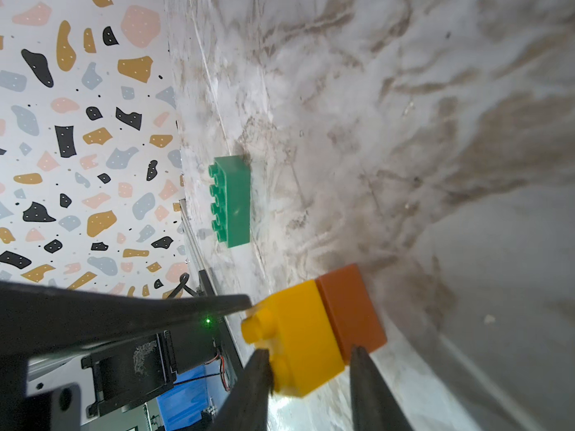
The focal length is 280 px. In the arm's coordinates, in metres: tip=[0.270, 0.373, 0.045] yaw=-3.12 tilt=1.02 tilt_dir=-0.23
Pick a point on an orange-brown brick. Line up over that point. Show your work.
Orange-brown brick: pixel (355, 322)
Going straight down, the gripper lands at: (313, 361)
Gap right in the picture ≈ -0.002 m
Gap up in the picture ≈ 0.006 m
Picture right, in the arm's axes = (cos(yaw), sin(yaw)) = (cos(-3.12), sin(-3.12)) = (-1.000, -0.022)
Picture up, in the arm's axes = (-sin(yaw), cos(yaw)) = (0.022, -1.000)
Move = gap right × picture right + gap up × picture up = -0.002 × (-1.000, -0.022) + 0.006 × (0.022, -1.000) = (0.002, -0.006) m
Target = tip + move = (0.270, 0.373) + (0.002, -0.006) = (0.272, 0.367) m
Distance to move = √(0.002² + (-0.006)²) = 0.006 m
Lined up before moving (within 0.02 m)? 0.006 < 0.02, so yes
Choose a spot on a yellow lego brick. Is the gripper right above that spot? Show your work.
Yellow lego brick: pixel (286, 326)
Going straight down, the gripper lands at: (313, 361)
Gap right in the picture ≈ -0.007 m
Gap up in the picture ≈ 0.011 m
Picture right, in the arm's axes = (cos(yaw), sin(yaw)) = (cos(-3.12), sin(-3.12)) = (-1.000, -0.022)
Picture up, in the arm's axes = (-sin(yaw), cos(yaw)) = (0.022, -1.000)
Move = gap right × picture right + gap up × picture up = -0.007 × (-1.000, -0.022) + 0.011 × (0.022, -1.000) = (0.007, -0.011) m
Target = tip + move = (0.270, 0.373) + (0.007, -0.011) = (0.277, 0.362) m
Distance to move = √(0.007² + (-0.011)²) = 0.013 m
Lined up (within 0.02 m)? 0.013 < 0.02, so yes
